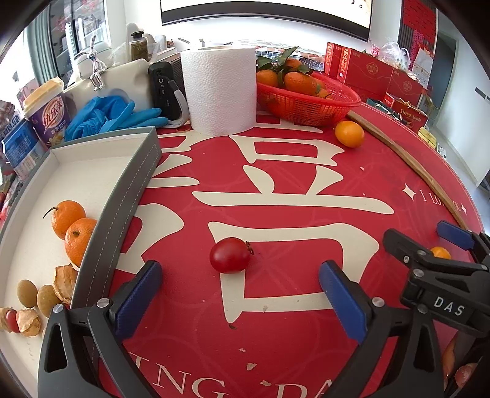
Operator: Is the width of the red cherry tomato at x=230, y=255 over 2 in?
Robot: no
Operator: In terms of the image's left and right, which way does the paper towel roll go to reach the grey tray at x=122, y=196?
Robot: left
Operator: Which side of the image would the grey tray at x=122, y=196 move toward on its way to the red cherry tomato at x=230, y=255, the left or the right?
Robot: right
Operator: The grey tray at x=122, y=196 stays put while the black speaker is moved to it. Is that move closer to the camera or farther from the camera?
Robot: closer
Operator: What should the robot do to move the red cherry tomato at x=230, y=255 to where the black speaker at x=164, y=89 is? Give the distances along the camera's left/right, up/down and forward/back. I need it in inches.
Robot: left 3.5 in, up 6.9 in and forward 3.4 in
